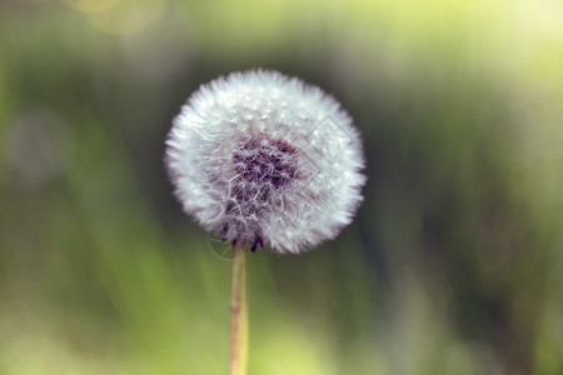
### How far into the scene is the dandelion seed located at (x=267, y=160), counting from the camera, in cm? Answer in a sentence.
From the lens, the dandelion seed located at (x=267, y=160) is about 15.0 centimetres away.

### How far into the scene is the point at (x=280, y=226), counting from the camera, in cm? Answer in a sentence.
From the lens, the point at (x=280, y=226) is about 15.1 centimetres away.

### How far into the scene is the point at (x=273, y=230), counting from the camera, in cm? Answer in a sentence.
From the lens, the point at (x=273, y=230) is about 14.9 centimetres away.

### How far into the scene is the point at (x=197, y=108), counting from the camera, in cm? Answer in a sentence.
From the lens, the point at (x=197, y=108) is about 15.7 centimetres away.

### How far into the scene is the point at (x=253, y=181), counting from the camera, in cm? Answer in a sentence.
From the lens, the point at (x=253, y=181) is about 15.0 centimetres away.

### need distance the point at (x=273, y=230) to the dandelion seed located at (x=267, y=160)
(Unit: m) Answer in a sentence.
The distance from the point at (x=273, y=230) to the dandelion seed located at (x=267, y=160) is 0.015 metres.

